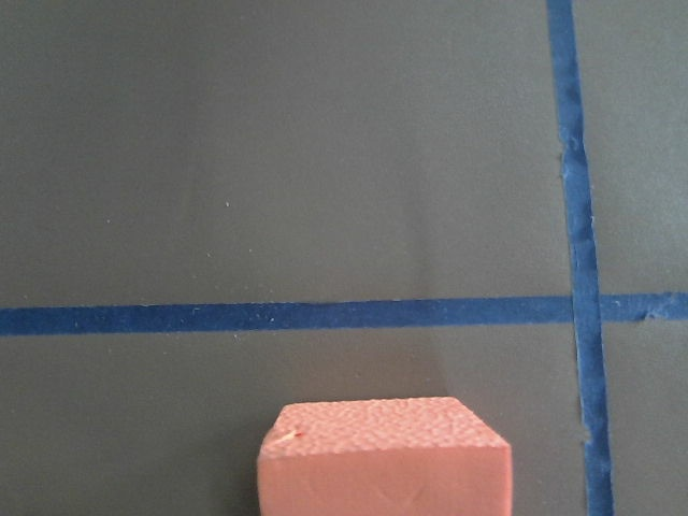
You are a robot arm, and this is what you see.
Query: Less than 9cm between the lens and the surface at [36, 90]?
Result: No
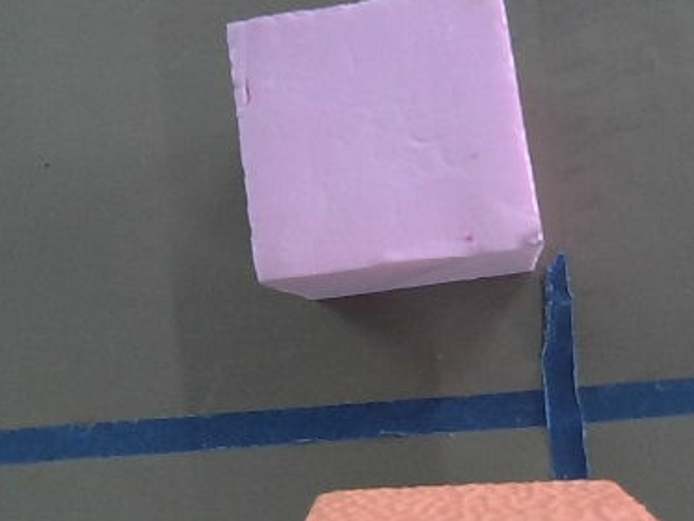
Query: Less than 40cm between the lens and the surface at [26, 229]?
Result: Yes
